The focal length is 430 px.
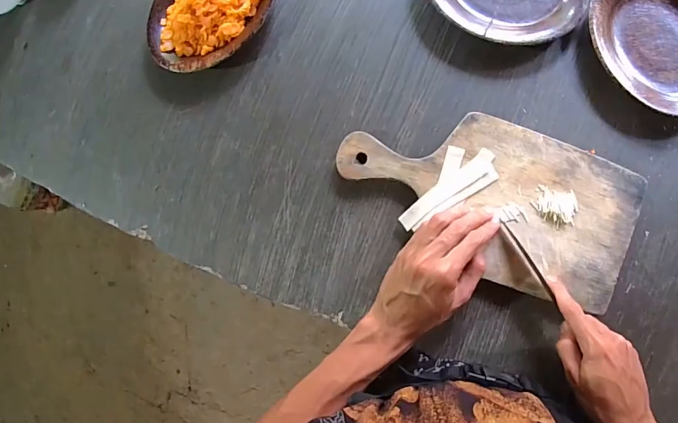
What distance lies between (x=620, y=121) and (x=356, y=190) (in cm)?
30.3

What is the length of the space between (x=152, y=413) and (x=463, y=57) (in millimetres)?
1868

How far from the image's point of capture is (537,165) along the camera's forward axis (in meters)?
0.405

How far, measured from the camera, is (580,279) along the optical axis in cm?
39.0

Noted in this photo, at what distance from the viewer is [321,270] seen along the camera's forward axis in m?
0.463

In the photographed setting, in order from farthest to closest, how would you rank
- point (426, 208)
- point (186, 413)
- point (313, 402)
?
point (186, 413) → point (426, 208) → point (313, 402)

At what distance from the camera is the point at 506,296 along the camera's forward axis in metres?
0.419

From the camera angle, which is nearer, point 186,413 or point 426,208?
point 426,208

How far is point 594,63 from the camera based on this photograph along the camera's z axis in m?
0.405

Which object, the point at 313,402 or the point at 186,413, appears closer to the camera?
the point at 313,402

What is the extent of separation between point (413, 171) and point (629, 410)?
1.043 ft

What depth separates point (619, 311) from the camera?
0.392 metres

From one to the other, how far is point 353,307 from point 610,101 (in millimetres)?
368

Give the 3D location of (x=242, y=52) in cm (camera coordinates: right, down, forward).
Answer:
(-12.4, -19.2, 49.2)

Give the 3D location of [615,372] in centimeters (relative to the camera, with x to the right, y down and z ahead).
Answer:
(24.5, 14.4, 31.1)

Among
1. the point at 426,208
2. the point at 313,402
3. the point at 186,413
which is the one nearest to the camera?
the point at 313,402

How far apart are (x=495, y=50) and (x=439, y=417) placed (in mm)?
375

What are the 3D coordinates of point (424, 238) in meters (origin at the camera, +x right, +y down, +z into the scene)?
(0.078, 0.024, 0.392)

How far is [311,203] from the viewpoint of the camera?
0.467 meters

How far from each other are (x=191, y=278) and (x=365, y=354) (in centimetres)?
133.7

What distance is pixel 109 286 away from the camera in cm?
175.5

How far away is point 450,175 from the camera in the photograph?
42.1cm
